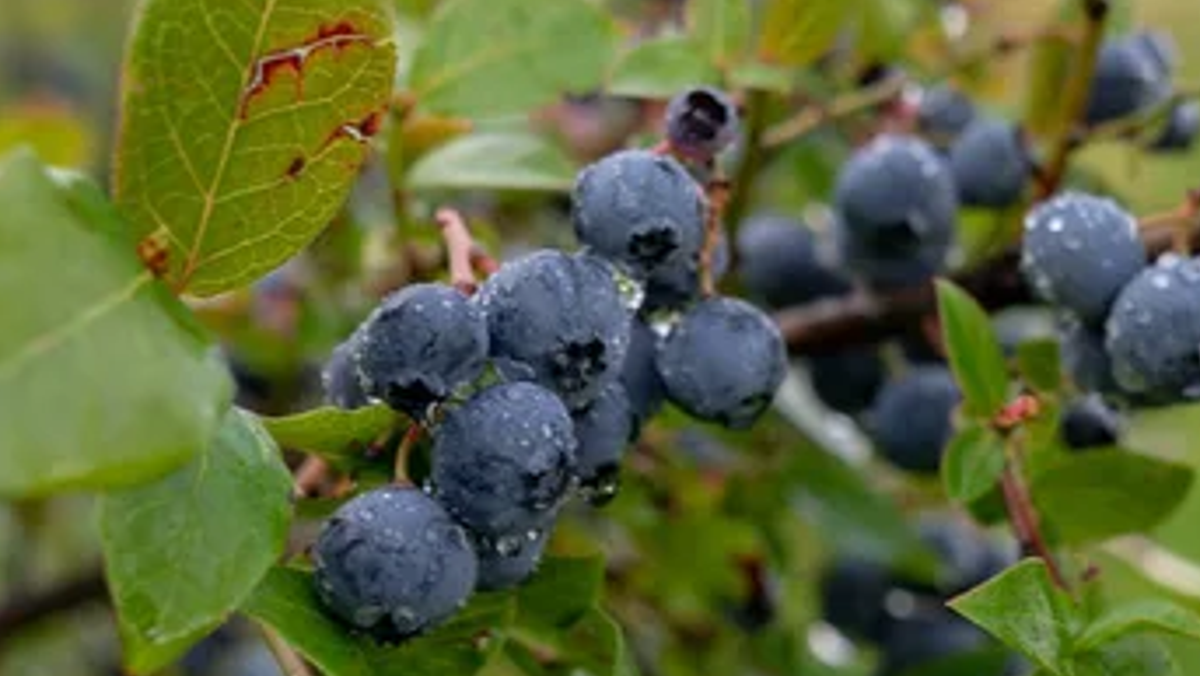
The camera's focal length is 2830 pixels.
<question>How far does the blueberry cluster at x=540, y=387 lie from the point of view of this shot?</question>
<answer>23.4 cm</answer>
<question>Is the green leaf at x=260, y=68 farther from the camera than the point at x=904, y=222, or is it the other way around?</question>
<answer>The point at x=904, y=222</answer>
<question>How far is the blueberry cluster at x=540, y=387 located from the green leaf at x=260, y=68?</question>
<answer>3.5 cm</answer>
<question>Range to the point at x=1156, y=306?</question>
<answer>26.7 cm</answer>
